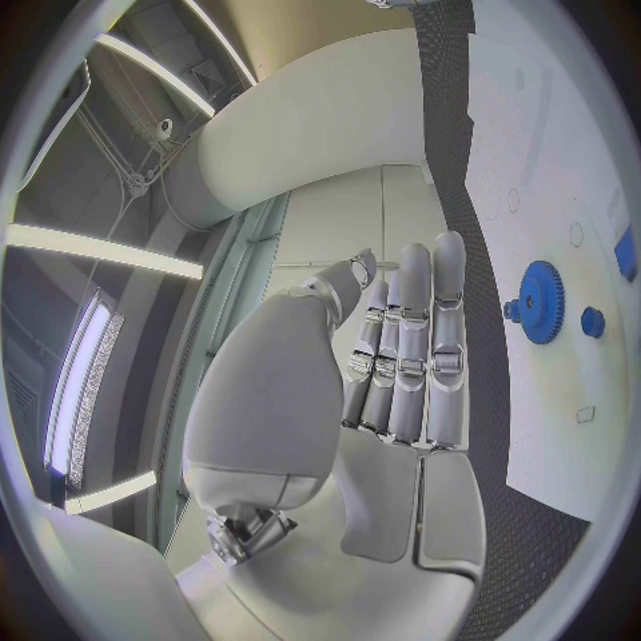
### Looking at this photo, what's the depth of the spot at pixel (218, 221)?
About 155.7 centimetres.

